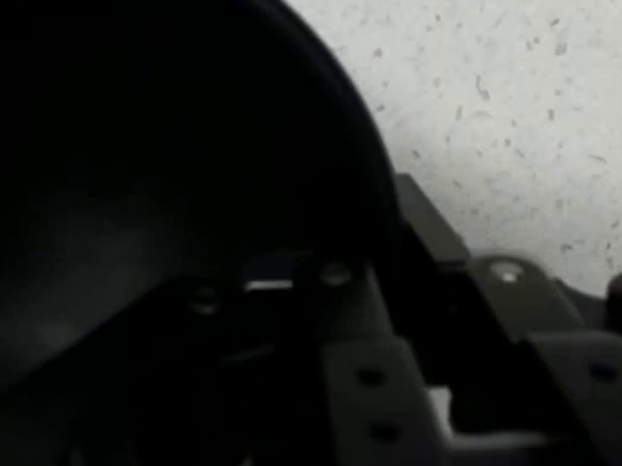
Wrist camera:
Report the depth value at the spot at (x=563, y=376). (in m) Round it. 0.11 m.
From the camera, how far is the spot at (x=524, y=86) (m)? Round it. 0.24 m.
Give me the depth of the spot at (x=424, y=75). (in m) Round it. 0.23 m.
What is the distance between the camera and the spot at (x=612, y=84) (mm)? 241 mm.
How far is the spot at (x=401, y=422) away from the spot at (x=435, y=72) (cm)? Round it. 15 cm.
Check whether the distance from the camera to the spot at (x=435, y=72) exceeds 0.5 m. No.
